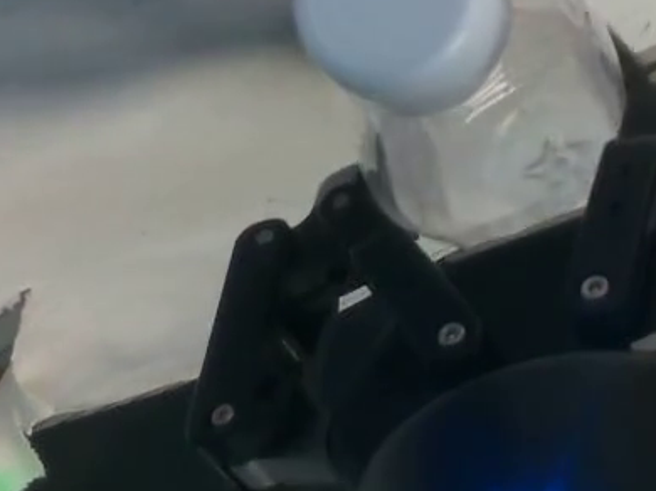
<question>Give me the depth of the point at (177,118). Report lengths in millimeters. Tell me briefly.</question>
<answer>284 mm or so.</answer>
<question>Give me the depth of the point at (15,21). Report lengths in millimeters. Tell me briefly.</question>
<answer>199 mm or so.</answer>
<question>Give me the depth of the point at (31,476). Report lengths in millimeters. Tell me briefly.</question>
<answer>577 mm or so.</answer>
